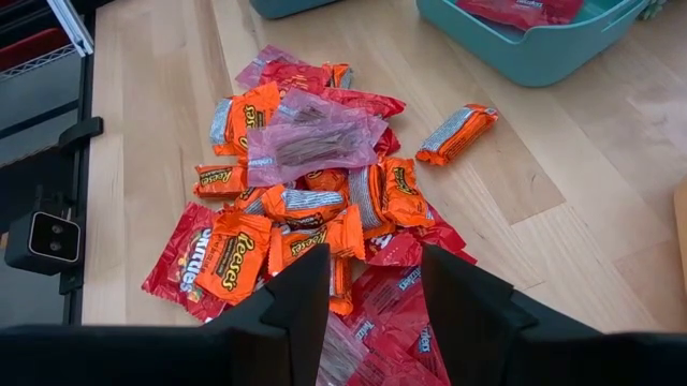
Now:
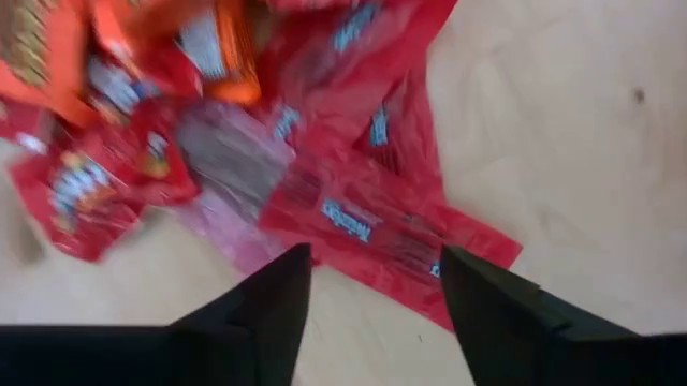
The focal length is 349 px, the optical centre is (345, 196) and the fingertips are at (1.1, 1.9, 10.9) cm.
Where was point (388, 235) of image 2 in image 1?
out of view
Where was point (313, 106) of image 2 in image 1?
[383, 321]
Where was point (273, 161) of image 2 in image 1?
[353, 354]
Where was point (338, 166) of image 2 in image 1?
[396, 364]
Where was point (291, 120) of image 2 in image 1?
[368, 328]
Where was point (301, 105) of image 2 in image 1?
[375, 319]
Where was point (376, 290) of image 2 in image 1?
out of view
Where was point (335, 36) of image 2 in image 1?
[401, 280]
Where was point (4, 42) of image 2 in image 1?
[224, 266]
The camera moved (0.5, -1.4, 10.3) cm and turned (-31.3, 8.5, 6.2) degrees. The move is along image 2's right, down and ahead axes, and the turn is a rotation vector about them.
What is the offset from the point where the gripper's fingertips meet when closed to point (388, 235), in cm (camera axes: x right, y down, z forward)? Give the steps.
Same point in image 1: out of view, so can't triangulate
Depth by eye ≈ 15.9 cm
Right of the camera = (x − centre x) × depth / focal length = (388 − 345) × 15.9 / 349 = 2.0 cm
Down from the camera = (y − centre y) × depth / focal length = (235 − 196) × 15.9 / 349 = 1.8 cm
From the fingertips = (right, down, depth) − fingertips = (2.0, 1.8, 15.9) − (1.1, 1.9, 10.9) = (0.9, -0.1, 5.0) cm
Between the fingers? no
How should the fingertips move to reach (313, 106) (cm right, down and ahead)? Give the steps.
Same point in image 1: (383, 321)
Lens distortion: small
Without the rotation = (383, 321) rotated by (31.3, -8.5, -6.2) degrees = (332, 122)
Shift in x = 332 − 313 = 19 px
Pixels from centre = 332 − 345 = -13 px
Depth = (focal length × move right − pixels from centre × move ahead) / shift = (349 × 0.5 − (-13) × 10.3) / 19 = (174.5 − (-133.9)) / 19 = 308.4 / 19 = 16.2 cm
Right of the camera = (x − centre x) × depth / focal length = (313 − 345) × 16.2 / 349 = -1.5 cm
Down from the camera = (y − centre y) × depth / focal length = (106 − 196) × 16.2 / 349 = -4.2 cm
From the fingertips = (right, down, depth) − fingertips = (-1.5, -4.2, 16.2) − (1.1, 1.9, 10.9) = (-2.6, -6.1, 5.3) cm
Between the fingers? no
